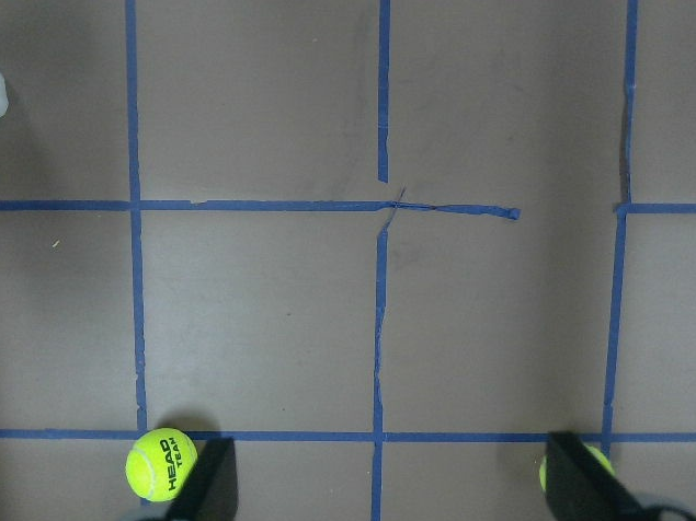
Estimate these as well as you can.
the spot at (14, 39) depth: 484 millimetres
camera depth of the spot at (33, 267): 507 millimetres
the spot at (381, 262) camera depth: 507 millimetres
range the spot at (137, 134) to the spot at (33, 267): 171 millimetres
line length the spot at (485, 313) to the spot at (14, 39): 528 millimetres
